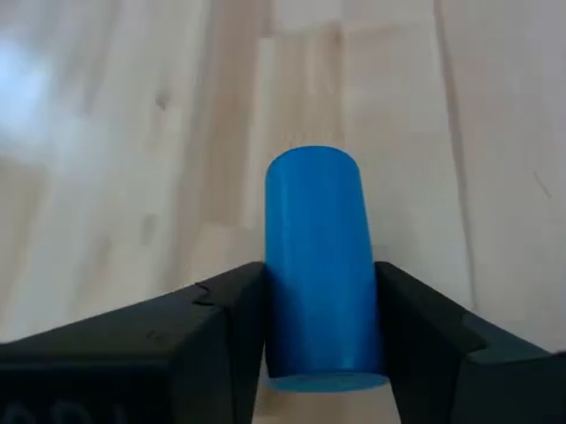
> How far is the surface at (80,204) located from the surface at (395,92)? Tell me briefly.
Straight line: 171 millimeters.
> Distance of the surface at (316,112) from the lens? Tell me briefly.
Roughly 178 millimeters.
> Q: distance between the surface at (316,112) and the surface at (225,114)? Tell me briefly.
About 48 millimeters.
> Check whether the surface at (225,114) lies at a greater depth than the surface at (430,252). (Y/N)
Y
> Distance from camera to the surface at (515,263): does it exceed 200 millimeters? (Y/N)
N
> Has the surface at (395,92) got more than 99 millimeters of space between it and the camera? (Y/N)
Y
> what depth is the surface at (451,205) at
Tell me briefly.
The surface at (451,205) sits about 143 millimeters away.
> Between the surface at (451,205) and the surface at (515,263), what's the distance? Tell me briefly.
That's roughly 29 millimeters.
